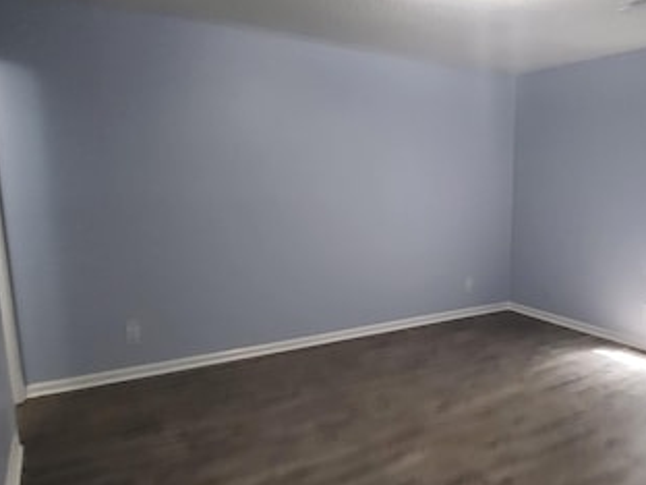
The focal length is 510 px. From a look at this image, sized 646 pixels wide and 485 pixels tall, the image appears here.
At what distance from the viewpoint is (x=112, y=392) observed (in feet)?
11.8

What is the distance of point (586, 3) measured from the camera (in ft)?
8.64

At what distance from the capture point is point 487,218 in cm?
487

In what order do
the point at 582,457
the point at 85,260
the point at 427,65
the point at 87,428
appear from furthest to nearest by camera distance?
the point at 427,65, the point at 85,260, the point at 87,428, the point at 582,457

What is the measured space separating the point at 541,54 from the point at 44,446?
4.14 m

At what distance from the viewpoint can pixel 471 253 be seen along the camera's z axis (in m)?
4.85

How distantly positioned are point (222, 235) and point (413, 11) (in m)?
1.99

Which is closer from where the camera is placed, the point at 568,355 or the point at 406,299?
the point at 568,355

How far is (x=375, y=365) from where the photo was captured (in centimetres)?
373

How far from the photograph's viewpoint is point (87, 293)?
146 inches

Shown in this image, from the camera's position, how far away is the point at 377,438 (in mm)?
2659

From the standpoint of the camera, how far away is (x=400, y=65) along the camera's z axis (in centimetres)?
436

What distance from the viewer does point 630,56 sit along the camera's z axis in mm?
3612

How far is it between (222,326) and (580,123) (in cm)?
335

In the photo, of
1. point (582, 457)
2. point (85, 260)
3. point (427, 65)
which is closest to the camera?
point (582, 457)

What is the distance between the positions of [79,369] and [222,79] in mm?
2100

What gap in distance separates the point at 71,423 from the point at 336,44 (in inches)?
119

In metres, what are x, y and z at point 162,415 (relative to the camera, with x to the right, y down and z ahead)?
(-0.84, 1.00, 3.19)

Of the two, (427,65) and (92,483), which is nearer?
(92,483)

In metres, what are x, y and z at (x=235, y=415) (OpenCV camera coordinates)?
(-0.45, 1.00, 3.11)

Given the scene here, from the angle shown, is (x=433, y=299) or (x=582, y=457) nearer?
(x=582, y=457)

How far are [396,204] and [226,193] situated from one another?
1.39 metres

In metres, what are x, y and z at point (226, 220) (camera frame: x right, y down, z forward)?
(-0.60, -0.14, 3.95)
